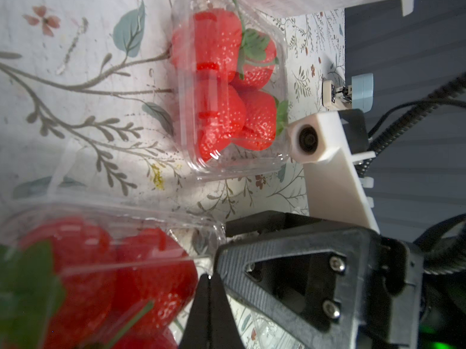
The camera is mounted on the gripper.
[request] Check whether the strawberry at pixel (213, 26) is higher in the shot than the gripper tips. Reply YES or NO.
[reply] YES
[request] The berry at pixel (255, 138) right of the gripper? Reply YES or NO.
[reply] YES
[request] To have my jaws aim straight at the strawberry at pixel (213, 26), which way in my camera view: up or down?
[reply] up
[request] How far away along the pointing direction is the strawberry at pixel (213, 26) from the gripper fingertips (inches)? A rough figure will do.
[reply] 2 inches
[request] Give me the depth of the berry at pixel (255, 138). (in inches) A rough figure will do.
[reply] 5 inches
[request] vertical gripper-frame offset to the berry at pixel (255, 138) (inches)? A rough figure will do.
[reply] up 2 inches
